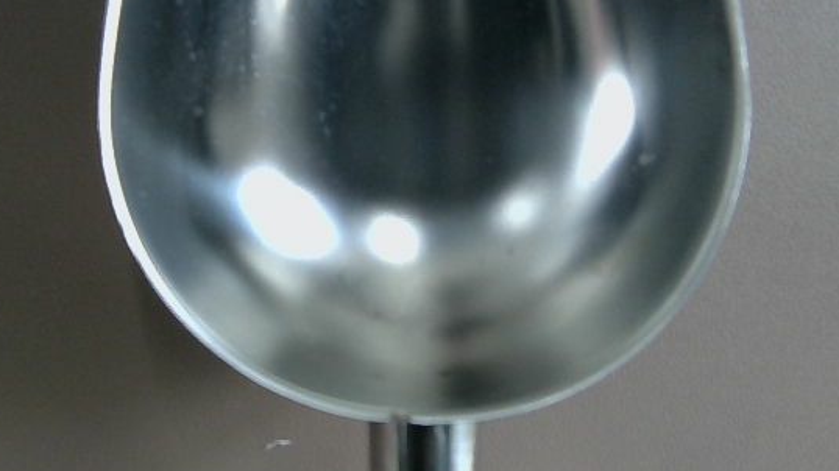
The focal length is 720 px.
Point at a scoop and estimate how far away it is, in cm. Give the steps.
Position in the image: (424, 105)
Edge pixels: (125, 236), (721, 236)
Apparent span = 721 - 125 = 596 px
Physical span ≈ 11.3 cm
Distance from the camera = focal length × physical span / apparent span = 720 × 11.3 / 596 = 13.7 cm
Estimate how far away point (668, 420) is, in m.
0.174
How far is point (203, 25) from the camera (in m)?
0.129
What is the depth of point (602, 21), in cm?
13.6
